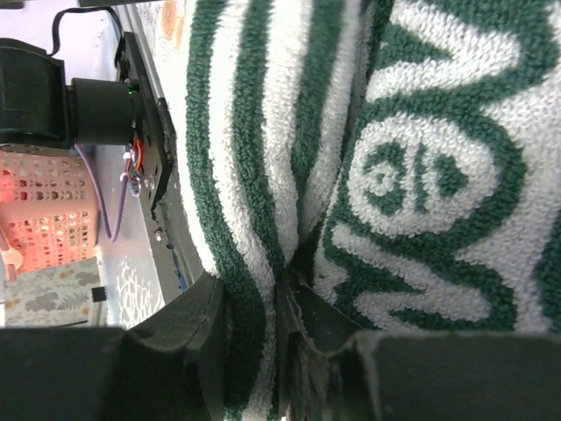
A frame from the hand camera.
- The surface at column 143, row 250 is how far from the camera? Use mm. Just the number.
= 415
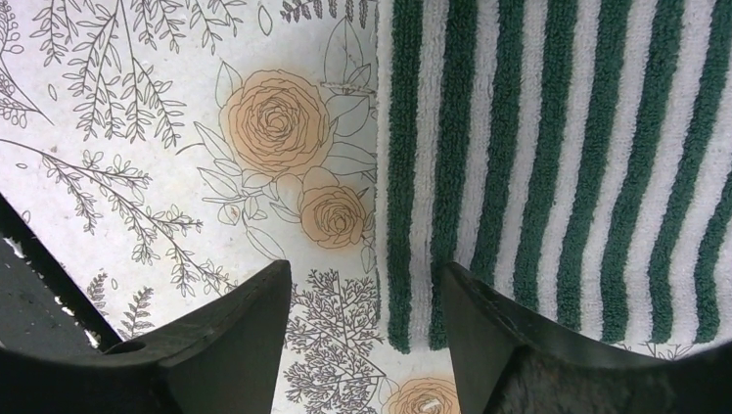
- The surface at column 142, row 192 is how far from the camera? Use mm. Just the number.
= 168
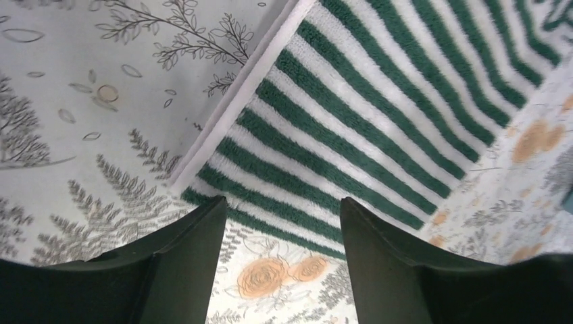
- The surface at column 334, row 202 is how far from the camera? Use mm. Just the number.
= 213
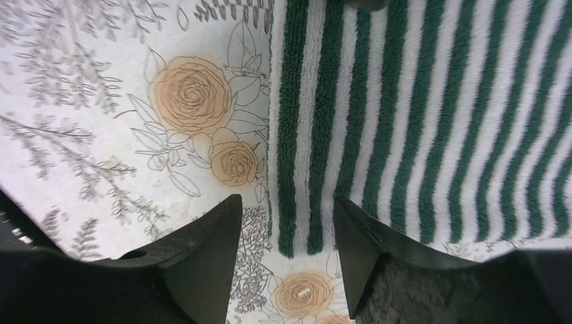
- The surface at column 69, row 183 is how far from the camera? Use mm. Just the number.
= 156
